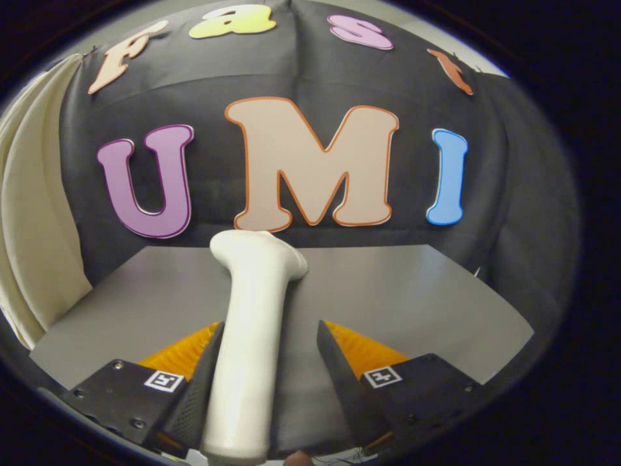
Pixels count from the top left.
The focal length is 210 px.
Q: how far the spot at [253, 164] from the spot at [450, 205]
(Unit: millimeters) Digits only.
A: 524
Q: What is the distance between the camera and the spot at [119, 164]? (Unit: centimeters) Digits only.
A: 31.9
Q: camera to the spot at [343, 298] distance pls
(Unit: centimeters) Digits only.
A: 22.5
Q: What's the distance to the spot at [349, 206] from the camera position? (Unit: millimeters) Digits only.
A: 466
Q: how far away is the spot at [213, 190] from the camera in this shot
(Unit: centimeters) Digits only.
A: 40.0
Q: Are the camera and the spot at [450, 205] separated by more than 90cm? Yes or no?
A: no
